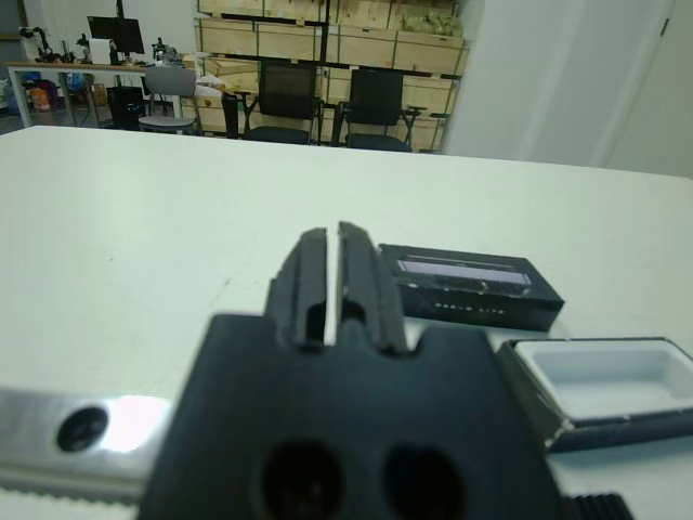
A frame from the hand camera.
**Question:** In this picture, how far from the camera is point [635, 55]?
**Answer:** 227.3 cm

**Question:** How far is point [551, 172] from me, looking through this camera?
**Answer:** 58.6 cm

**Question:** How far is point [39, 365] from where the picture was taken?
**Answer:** 15.5 cm

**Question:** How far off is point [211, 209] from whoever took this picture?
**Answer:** 33.0 cm

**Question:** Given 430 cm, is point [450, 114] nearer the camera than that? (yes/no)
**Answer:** Yes

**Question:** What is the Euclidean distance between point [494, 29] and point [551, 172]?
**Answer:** 246.2 cm

